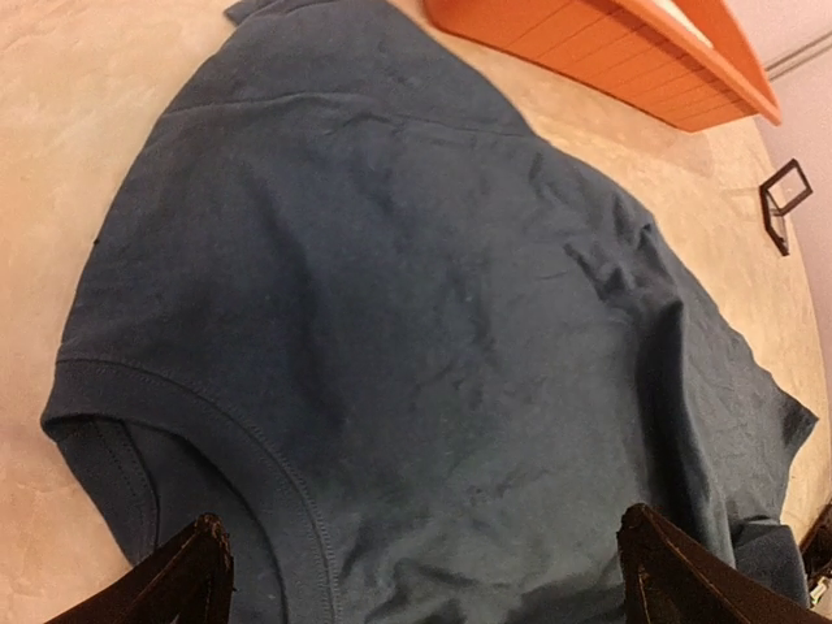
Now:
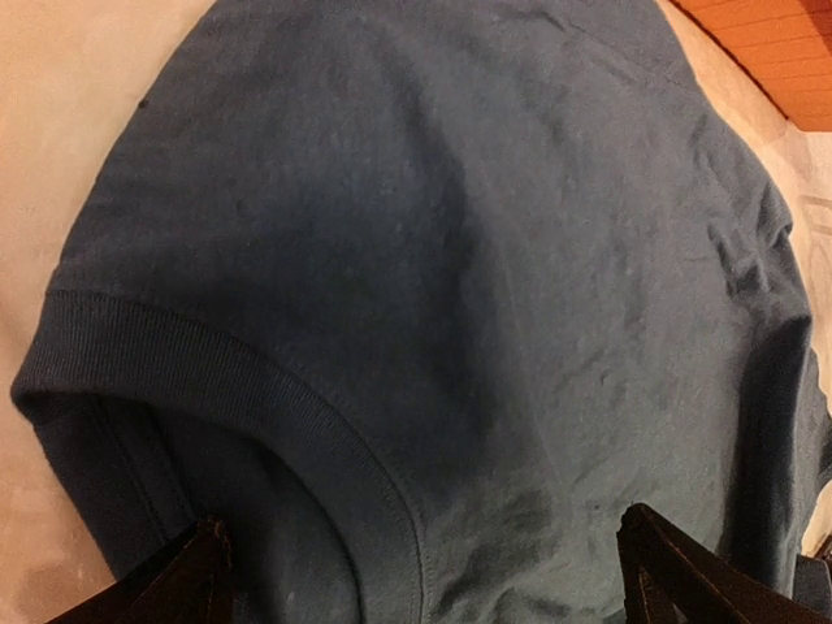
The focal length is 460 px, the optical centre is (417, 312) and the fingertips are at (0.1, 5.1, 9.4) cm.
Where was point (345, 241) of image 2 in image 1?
[230, 311]
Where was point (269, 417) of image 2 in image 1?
[194, 428]
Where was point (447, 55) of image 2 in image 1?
[292, 169]
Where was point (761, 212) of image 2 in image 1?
[616, 221]
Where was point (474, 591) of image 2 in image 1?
[365, 557]
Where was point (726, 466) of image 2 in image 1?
[635, 449]
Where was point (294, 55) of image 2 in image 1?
[186, 194]
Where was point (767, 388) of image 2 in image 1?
[661, 374]
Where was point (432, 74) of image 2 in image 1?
[280, 187]
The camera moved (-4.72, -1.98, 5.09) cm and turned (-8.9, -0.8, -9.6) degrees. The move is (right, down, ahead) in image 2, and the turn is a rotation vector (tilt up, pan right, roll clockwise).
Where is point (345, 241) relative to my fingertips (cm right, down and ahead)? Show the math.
Match in image 1: (230, 311)
Lens distortion: too large to triangulate
Estimated depth ≈ 10.8 cm
Right of the camera = (x − centre x) × depth / focal length = (345 − 417) × 10.8 / 460 = -1.7 cm
Down from the camera = (y − centre y) × depth / focal length = (241 − 312) × 10.8 / 460 = -1.7 cm
From the fingertips = (right, down, depth) − fingertips = (-1.7, -1.7, 10.8) − (0.1, 5.1, 9.4) = (-1.8, -6.8, 1.4) cm
Would the fingertips close on that exact spot? no
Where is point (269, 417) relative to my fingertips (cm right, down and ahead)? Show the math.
Match in image 1: (194, 428)
Lens distortion: significant, but it mostly cancels in the depth
With the camera's turn undone = (194, 428) rotated by (8.9, 0.8, 9.6) degrees = (196, 317)
Shift in y = 317 − 417 = -100 px
Pixels from centre = 317 − 312 = 5 px
Depth = (focal length × move down − pixels from centre × move ahead) / shift = (460 × (-1.98) − 5 × 5.09) / (-100) = (-910.8 − 25.45) / (-100) = -936.25 / (-100) = 9.4 cm
Right of the camera ≈ -3.2 cm
Down from the camera ≈ 2.3 cm
From the fingertips = (right, down, depth) − fingertips = (-3.2, 2.3, 9.4) − (0.1, 5.1, 9.4) = (-3.3, -2.8, 0.0) cm
Would the fingertips close on that exact spot? no
